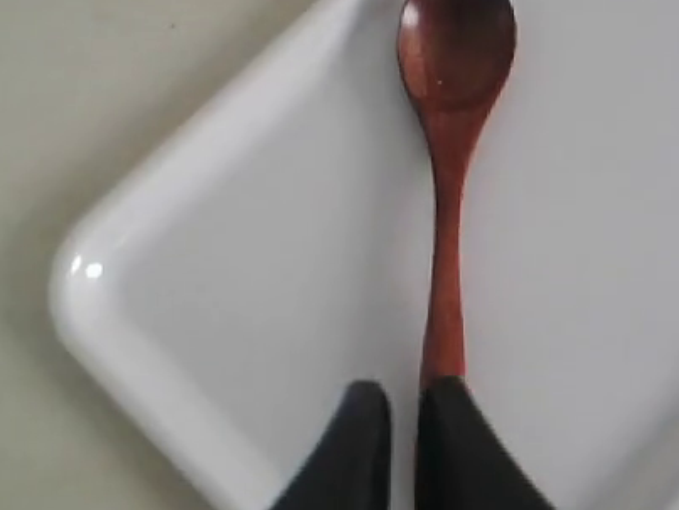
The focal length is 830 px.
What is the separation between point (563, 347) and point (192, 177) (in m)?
0.131

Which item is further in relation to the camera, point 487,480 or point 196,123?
point 196,123

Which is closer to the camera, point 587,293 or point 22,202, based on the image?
point 587,293

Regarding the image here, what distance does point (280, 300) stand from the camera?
0.878ft

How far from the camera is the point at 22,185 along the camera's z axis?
0.285 m

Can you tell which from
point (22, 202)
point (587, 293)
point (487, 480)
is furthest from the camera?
point (22, 202)

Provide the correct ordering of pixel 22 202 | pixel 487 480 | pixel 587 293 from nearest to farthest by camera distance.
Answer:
1. pixel 487 480
2. pixel 587 293
3. pixel 22 202

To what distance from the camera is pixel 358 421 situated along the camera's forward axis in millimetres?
102

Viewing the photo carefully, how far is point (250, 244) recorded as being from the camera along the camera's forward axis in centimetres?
27.2

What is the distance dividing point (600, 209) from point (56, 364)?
179mm

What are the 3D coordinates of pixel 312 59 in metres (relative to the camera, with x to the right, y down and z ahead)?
(-0.009, -0.066, 0.280)

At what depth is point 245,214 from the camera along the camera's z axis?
0.899 feet

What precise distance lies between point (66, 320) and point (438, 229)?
0.118 metres

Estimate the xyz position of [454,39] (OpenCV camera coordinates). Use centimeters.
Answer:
(3.6, -6.9, 26.1)

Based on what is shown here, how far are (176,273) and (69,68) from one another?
0.269ft

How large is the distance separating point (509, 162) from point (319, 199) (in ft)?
0.209

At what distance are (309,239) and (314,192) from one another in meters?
0.016

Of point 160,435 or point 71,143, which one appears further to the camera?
point 71,143

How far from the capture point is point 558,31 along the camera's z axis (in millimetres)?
275

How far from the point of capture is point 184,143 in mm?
274

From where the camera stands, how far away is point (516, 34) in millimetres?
258

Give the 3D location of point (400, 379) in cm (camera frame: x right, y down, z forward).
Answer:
(1.9, 3.9, 25.9)

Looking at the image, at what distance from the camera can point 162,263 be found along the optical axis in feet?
0.898
